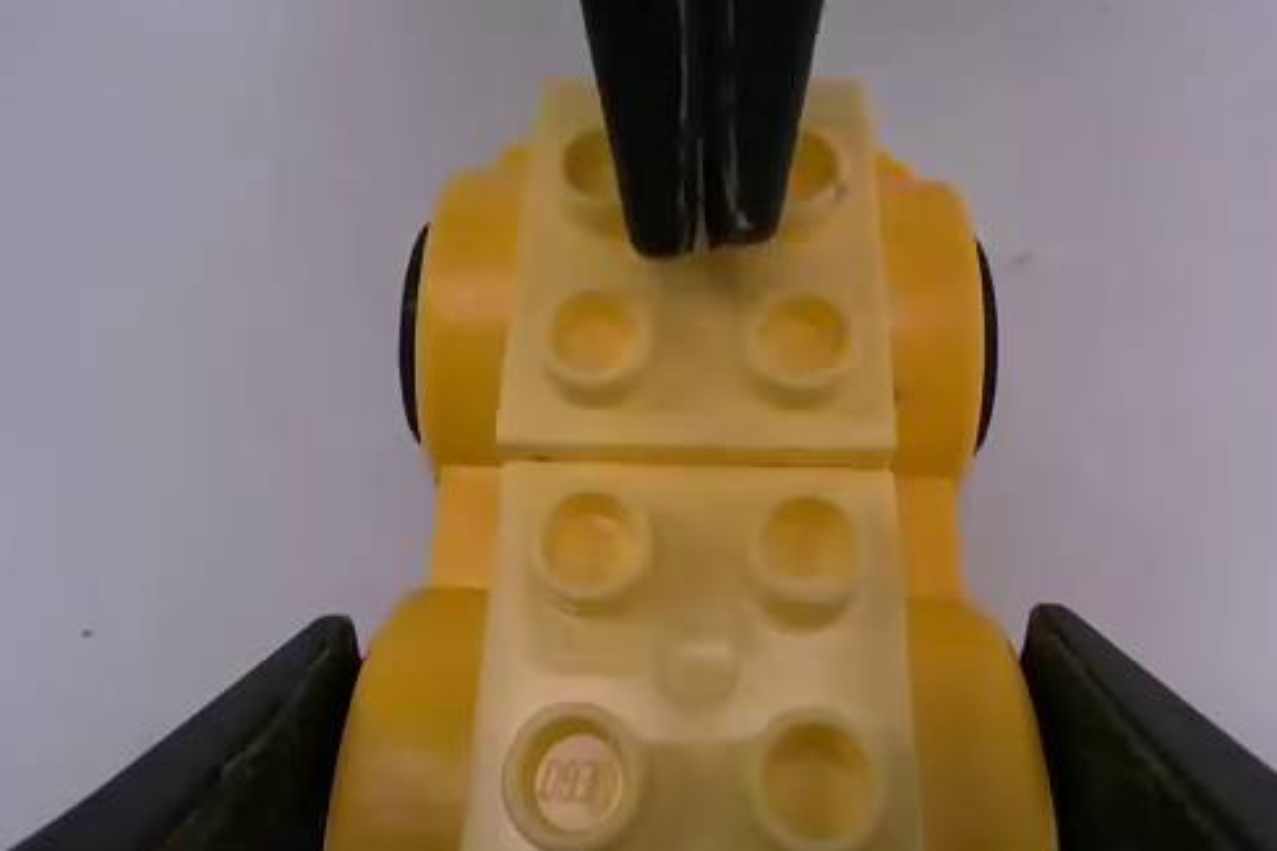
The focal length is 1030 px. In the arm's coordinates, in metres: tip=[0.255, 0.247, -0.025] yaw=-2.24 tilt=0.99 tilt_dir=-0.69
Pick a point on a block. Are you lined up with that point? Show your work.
Block: at (693, 708)
Spot straight below the gripper: (694, 672)
Error right in the image ≈ -0.001 m
Error up in the image ≈ -0.007 m
Image right, in the arm's axes = (cos(yaw), sin(yaw)) = (cos(-2.24), sin(-2.24)) = (-0.620, -0.784)
Image up, in the arm's axes = (-sin(yaw), cos(yaw)) = (0.784, -0.620)
Move = error right × image right + error up × image up = -0.001 × (-0.620, -0.784) + (-0.007) × (0.784, -0.620) = (-0.005, 0.005) m
Goal = tip + move = (0.255, 0.247) + (-0.005, 0.005) = (0.250, 0.252) m
Length of the move = √((-0.005)² + 0.005²) = 0.007 m
Lined up (within 0.02 m)? 0.007 < 0.02, so yes
